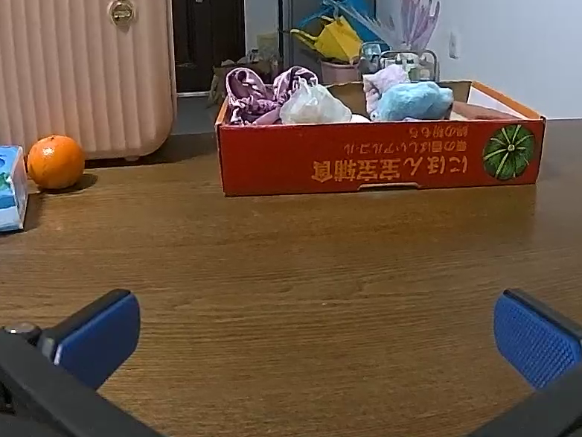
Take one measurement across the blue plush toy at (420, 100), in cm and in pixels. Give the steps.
Real span: about 8.5 cm
Edge pixels: (379, 102), (452, 99)
Apparent span = sqrt((452 - 379)^2 + (102 - 99)^2) = 73 px
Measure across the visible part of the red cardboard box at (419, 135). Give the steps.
Real span: about 33.0 cm
Edge pixels: (218, 144), (543, 131)
Apparent span = sqrt((543 - 218)^2 + (144 - 131)^2) = 325 px
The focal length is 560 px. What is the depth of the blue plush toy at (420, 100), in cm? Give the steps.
Depth = focal length * real span / apparent span = 560 * 8.5 / 73 = 65.2 cm
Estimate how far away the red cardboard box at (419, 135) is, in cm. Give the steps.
Depth = focal length * real span / apparent span = 560 * 33.0 / 325 = 56.9 cm
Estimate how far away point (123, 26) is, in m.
0.588
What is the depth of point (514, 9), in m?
1.594
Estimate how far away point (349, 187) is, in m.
0.549
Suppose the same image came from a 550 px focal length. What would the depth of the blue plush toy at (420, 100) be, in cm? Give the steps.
Depth = focal length * real span / apparent span = 550 * 8.5 / 73 = 64.0 cm
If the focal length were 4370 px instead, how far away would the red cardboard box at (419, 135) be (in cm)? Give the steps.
Depth = focal length * real span / apparent span = 4370 * 33.0 / 325 = 443.7 cm
